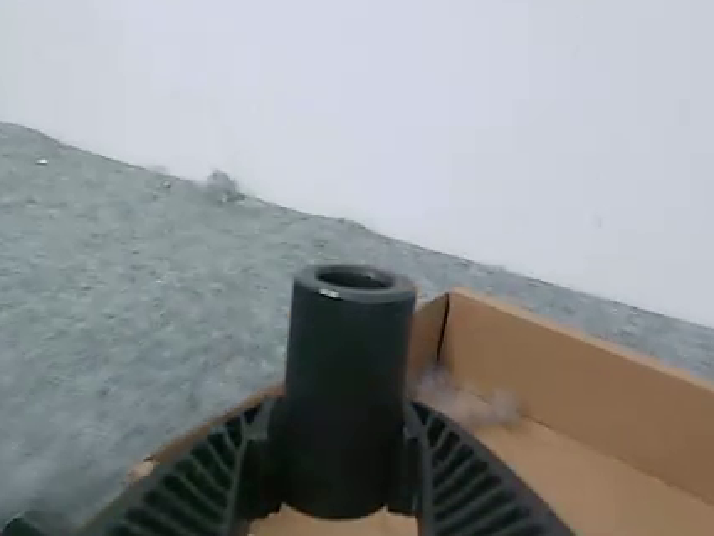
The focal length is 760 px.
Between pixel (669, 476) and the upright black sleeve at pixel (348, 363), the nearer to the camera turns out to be the upright black sleeve at pixel (348, 363).
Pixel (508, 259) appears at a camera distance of nineteen inches.
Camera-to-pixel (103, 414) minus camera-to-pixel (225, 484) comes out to eight inches.
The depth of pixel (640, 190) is sixteen inches.
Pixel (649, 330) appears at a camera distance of sixteen inches.
